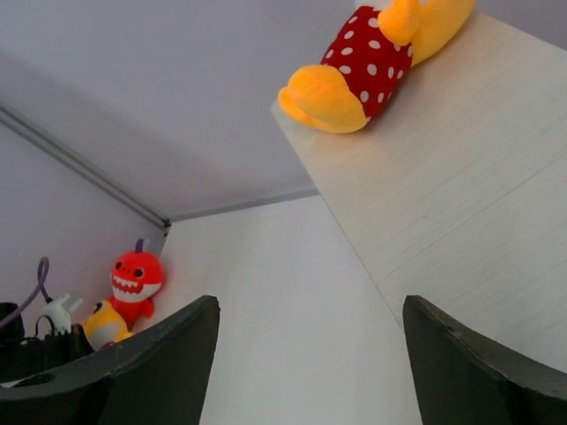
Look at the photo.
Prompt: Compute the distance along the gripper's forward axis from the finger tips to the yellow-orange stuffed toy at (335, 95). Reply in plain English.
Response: The approach-axis offset between the TCP and the yellow-orange stuffed toy at (335, 95) is 182 mm.

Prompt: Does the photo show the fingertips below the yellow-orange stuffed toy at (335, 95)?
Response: Yes.

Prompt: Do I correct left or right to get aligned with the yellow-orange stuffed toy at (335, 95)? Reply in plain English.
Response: Relative to the end effector, the yellow-orange stuffed toy at (335, 95) falls on the right.

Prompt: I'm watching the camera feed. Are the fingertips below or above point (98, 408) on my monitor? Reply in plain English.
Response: The fingertips appear above point (98, 408) in the picture.

